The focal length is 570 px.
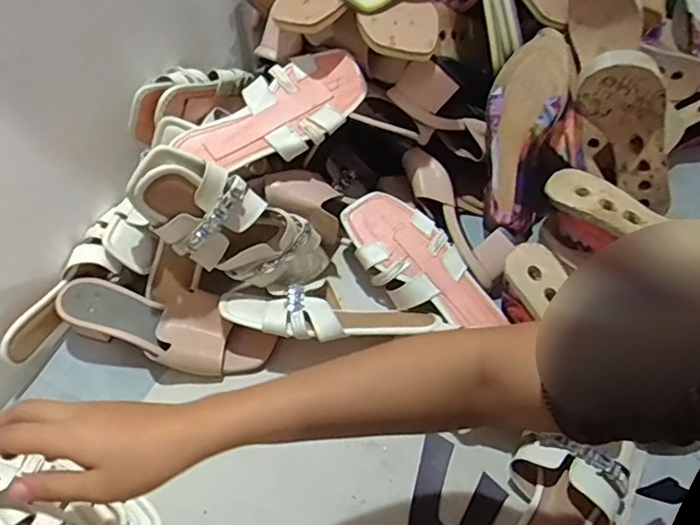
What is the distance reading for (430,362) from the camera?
0.382m

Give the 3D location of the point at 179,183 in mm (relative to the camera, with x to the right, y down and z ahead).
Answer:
(-159, -74, 528)

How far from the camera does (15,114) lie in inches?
19.70

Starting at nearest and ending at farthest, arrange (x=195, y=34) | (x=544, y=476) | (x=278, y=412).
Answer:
(x=278, y=412), (x=544, y=476), (x=195, y=34)

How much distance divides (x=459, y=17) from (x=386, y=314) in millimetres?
386

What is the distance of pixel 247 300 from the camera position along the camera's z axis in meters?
0.636

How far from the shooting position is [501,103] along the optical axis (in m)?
0.646

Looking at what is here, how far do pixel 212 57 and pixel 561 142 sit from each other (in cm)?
43.9

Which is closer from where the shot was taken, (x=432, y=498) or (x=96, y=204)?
(x=432, y=498)

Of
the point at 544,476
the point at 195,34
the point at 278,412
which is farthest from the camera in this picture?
the point at 195,34

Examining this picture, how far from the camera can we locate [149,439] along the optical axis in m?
0.354

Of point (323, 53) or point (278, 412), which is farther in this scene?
point (323, 53)

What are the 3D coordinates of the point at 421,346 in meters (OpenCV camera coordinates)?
(0.049, 0.057, 0.388)

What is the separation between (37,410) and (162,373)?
0.903ft

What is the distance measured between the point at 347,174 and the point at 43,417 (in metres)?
0.464

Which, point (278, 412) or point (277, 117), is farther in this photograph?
point (277, 117)

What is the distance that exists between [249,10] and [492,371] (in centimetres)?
58.2

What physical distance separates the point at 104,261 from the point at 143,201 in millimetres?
141

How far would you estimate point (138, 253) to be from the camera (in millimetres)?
648

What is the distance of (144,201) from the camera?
1.725ft

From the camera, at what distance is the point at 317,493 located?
0.571m

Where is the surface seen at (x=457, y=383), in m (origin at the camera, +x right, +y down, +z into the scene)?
(0.071, 0.081, 0.378)

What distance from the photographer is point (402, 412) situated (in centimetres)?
37.7
